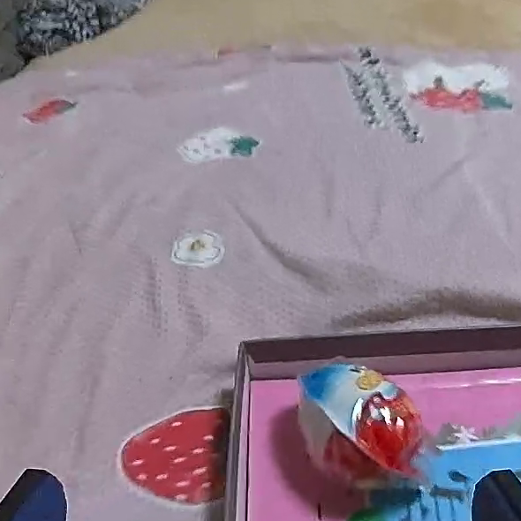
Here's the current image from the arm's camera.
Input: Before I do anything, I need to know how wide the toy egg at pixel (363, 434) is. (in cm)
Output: 5.4
